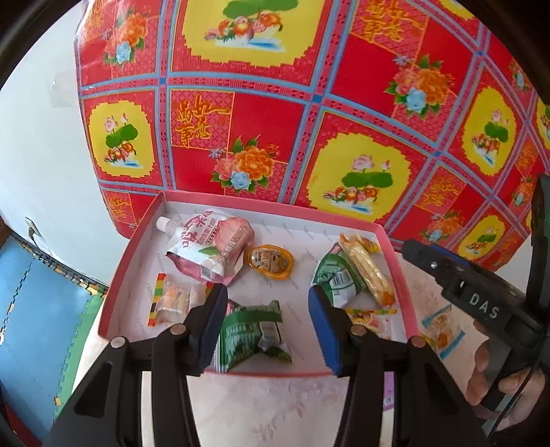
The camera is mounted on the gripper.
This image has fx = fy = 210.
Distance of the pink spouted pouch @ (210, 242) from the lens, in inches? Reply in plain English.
Measured from the camera, the pink spouted pouch @ (210, 242) is 7.2 in away.
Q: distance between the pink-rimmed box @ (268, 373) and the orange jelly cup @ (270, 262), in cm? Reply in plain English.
The distance separating the pink-rimmed box @ (268, 373) and the orange jelly cup @ (270, 262) is roughly 10.2 cm.
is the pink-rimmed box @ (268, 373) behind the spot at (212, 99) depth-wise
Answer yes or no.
no
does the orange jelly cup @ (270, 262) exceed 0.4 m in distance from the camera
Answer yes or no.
no
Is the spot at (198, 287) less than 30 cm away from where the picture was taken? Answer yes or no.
yes
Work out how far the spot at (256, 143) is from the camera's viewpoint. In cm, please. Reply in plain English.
From the viewpoint of this photo, the spot at (256, 143) is 19.4 cm away.
